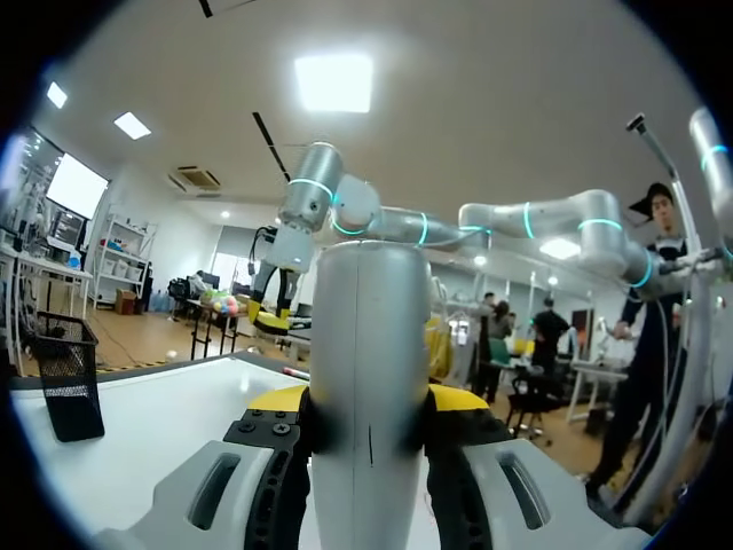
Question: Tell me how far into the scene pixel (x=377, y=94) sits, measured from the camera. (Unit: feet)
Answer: 5.1 ft

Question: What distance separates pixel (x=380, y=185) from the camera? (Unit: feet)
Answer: 9.9 ft

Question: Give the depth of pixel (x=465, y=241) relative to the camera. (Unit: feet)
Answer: 2.1 ft

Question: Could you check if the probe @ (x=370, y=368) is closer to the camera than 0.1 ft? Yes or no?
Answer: no

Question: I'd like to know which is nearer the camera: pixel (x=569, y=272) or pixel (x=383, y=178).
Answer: pixel (x=383, y=178)

